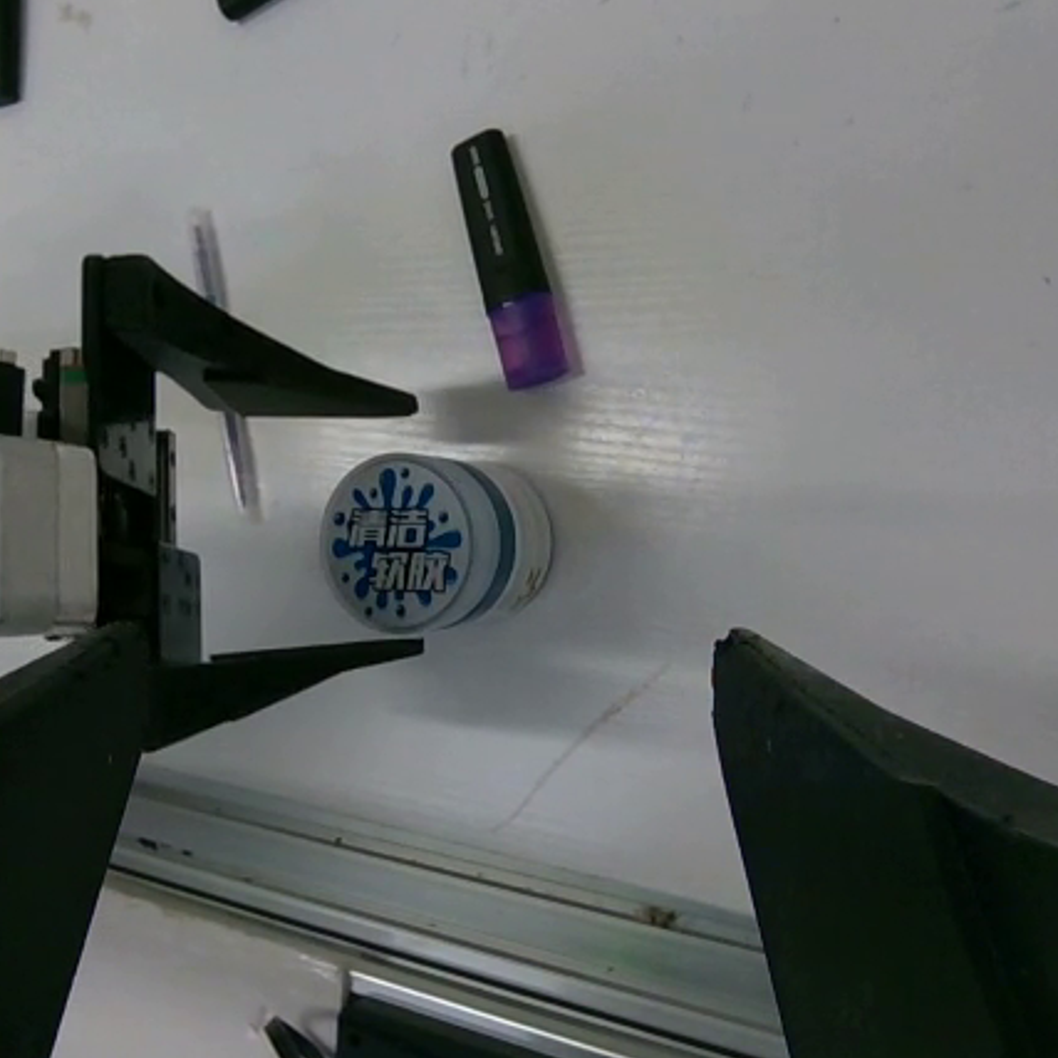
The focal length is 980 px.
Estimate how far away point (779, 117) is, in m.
0.350
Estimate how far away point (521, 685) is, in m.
0.395
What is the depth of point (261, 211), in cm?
45.5
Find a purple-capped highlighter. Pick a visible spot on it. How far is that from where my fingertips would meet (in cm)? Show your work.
Where the fingertips would meet: pixel (426, 648), depth ≈ 14.9 cm
Purple-capped highlighter: pixel (524, 313), depth ≈ 38.1 cm
Ahead = object depth - fingertip depth = 38.1 - 14.9 = 23.2 cm
Right of the fingertips ≈ 2.9 cm
Down from the fingertips ≈ -10.1 cm
Distance = √(ahead² + right² + down²) = √(23.2² + 2.9² + (-10.1)²) = 25.5 cm
